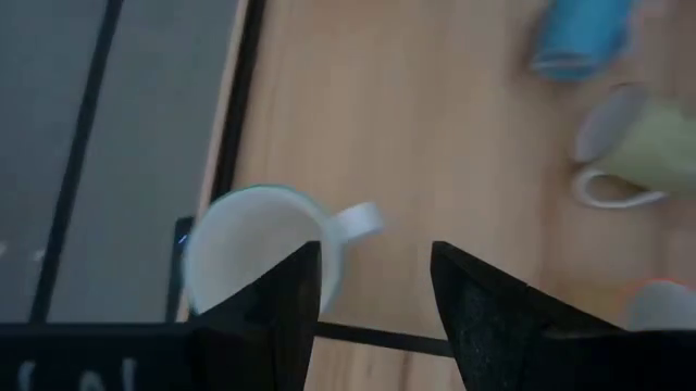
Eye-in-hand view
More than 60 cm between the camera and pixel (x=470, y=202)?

No.

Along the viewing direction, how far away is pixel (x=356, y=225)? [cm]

Close to 19 cm.

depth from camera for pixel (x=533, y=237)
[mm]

That's 414 mm.

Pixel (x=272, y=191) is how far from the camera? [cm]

Maybe 19 cm.

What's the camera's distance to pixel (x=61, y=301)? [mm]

Depth: 1283 mm.

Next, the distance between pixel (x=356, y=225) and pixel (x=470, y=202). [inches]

About 5 in.

